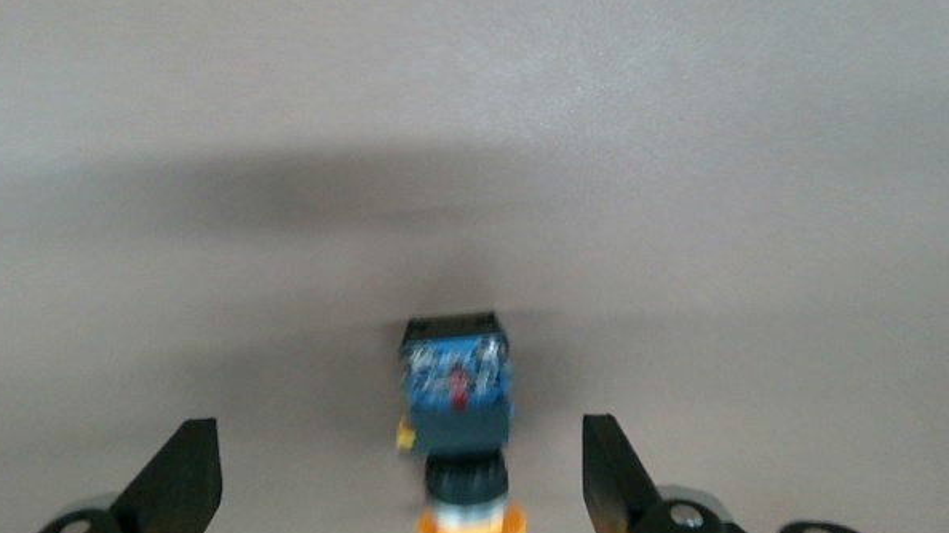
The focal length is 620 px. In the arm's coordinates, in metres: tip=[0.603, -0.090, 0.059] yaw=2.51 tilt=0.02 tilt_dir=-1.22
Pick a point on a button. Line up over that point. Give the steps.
Button: at (459, 420)
Going straight down, the gripper lands at: (408, 378)
Error right in the image ≈ 0.016 m
Error up in the image ≈ -0.013 m
Image right, in the arm's axes = (cos(yaw), sin(yaw)) = (cos(2.51), sin(2.51)) = (-0.807, 0.590)
Image up, in the arm's axes = (-sin(yaw), cos(yaw)) = (-0.590, -0.807)
Move = error right · image right + error up · image up = 0.016 · (-0.807, 0.590) + (-0.013) · (-0.590, -0.807) = (-0.005, 0.020) m
New position = tip + move = (0.603, -0.090) + (-0.005, 0.020) = (0.598, -0.070) m
Distance to move = √((-0.005)² + 0.020²) = 0.021 m
Lined up before moving (within 0.02 m)? 0.021 ≥ 0.02, so no
